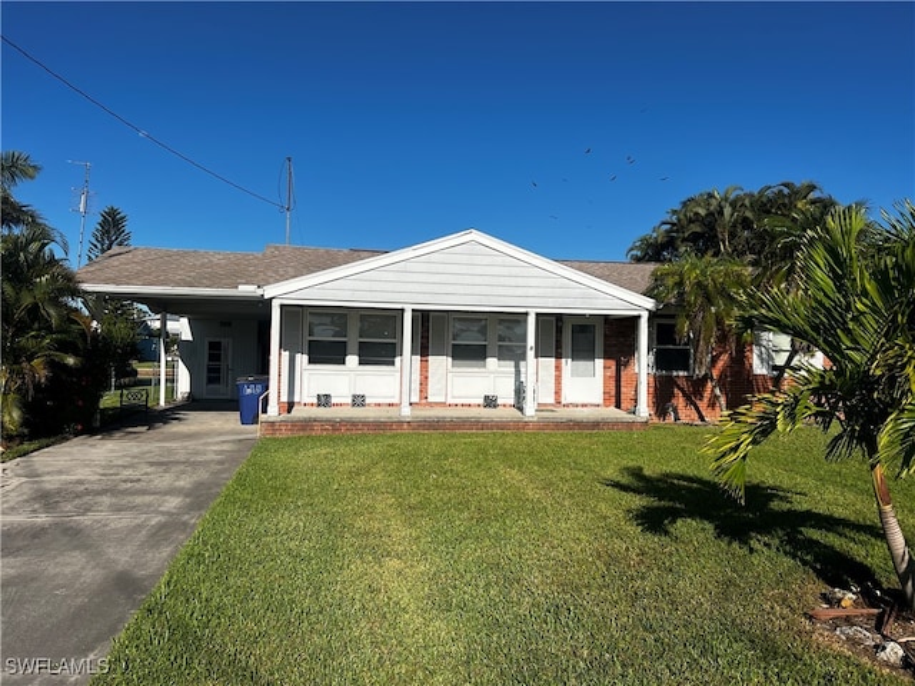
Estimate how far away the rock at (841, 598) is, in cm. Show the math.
Endpoints: (825, 594), (856, 602)
Physical size ≈ 22.7 cm
Apparent size = √((856 − 825)² + (602 − 594)²) = 32 px
Focal length ≈ 540 px
Depth = focal length × physical size / apparent size = 540 × 22.7 / 32 = 383.1 cm
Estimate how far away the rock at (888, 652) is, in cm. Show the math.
Endpoints: (875, 655), (905, 655)
Physical size ≈ 17.7 cm
Apparent size = 905 − 875 = 30 px
Depth = focal length × physical size / apparent size = 540 × 17.7 / 30 = 318.6 cm
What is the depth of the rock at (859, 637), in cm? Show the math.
Endpoints: (835, 628), (878, 641)
Physical size ≈ 27.9 cm
Apparent size = √((878 − 835)² + (641 − 628)²) = 45 px
Depth = focal length × physical size / apparent size = 540 × 27.9 / 45 = 334.8 cm
